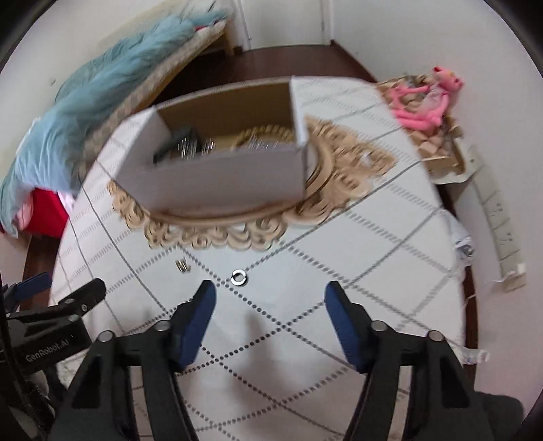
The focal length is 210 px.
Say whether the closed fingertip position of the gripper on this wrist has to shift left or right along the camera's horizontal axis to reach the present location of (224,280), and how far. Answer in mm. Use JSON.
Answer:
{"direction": "left", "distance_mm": 41}

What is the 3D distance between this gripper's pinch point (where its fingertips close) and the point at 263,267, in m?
0.047

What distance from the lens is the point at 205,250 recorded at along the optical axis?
0.189 m

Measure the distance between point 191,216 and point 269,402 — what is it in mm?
192

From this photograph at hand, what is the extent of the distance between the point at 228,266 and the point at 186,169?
0.090 metres

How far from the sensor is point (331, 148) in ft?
0.733

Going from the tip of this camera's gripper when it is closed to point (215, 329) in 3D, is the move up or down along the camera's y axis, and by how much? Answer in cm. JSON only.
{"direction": "down", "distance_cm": 4.6}

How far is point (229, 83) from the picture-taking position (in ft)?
4.045

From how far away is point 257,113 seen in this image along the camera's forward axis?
226 mm

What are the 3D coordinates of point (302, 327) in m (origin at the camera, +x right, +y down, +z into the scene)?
(0.026, 0.075, 0.150)

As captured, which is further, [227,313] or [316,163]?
[316,163]

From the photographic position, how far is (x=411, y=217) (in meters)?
0.174

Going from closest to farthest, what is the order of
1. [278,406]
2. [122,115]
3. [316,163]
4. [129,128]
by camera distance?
[278,406], [316,163], [129,128], [122,115]

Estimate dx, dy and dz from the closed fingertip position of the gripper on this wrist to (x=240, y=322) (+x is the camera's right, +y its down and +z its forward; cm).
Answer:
(-2.5, 3.8, 2.9)

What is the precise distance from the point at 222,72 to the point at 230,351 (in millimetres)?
1943

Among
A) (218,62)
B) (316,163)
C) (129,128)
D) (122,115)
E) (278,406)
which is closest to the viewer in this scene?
(278,406)

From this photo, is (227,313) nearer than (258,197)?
Yes

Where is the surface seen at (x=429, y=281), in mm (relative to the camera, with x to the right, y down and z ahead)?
(145, 45, 145)

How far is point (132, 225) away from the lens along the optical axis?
0.218 metres

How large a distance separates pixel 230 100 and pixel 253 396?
11.77 inches

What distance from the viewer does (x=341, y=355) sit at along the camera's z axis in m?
0.135

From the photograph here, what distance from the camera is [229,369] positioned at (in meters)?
0.141

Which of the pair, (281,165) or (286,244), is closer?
(281,165)

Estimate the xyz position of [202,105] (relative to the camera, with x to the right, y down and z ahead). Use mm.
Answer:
(-82, -153, 213)

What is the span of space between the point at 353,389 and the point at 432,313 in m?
0.094

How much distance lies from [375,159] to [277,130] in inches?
4.86

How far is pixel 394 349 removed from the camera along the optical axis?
5.6cm
